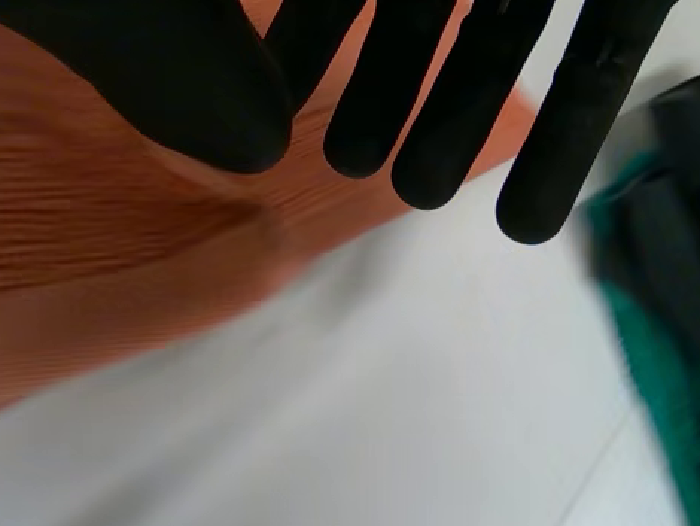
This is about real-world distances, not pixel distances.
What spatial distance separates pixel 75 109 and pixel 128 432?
0.09 m

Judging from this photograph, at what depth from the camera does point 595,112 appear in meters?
0.12

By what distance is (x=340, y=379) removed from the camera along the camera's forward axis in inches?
7.61

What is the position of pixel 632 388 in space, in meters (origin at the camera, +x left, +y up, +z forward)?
(-0.138, -0.061, 0.289)

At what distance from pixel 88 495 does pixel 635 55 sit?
0.16 meters

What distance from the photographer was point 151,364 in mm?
160

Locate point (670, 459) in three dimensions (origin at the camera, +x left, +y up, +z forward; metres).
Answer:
(-0.159, -0.097, 0.295)

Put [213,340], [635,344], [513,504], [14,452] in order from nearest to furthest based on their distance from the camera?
[14,452] → [213,340] → [513,504] → [635,344]

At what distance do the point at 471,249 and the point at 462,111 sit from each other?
0.12 meters

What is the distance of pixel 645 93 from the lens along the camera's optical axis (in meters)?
0.36

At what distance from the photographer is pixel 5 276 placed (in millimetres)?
143

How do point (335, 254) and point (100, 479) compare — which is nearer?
point (100, 479)

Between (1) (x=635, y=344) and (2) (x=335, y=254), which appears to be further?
(1) (x=635, y=344)

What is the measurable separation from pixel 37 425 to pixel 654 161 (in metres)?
0.30

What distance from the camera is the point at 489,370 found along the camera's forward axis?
23.4cm

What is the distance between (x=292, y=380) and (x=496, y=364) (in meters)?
0.09

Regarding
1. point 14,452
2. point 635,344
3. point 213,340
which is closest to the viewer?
point 14,452

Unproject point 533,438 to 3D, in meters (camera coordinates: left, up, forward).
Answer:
(-0.074, -0.071, 0.242)

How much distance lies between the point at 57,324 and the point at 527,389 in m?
0.18

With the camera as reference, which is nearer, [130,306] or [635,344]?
[130,306]

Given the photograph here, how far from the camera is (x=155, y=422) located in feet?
0.52

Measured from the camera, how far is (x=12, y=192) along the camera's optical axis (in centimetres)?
14.8

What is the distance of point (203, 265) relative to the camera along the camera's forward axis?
0.17 meters
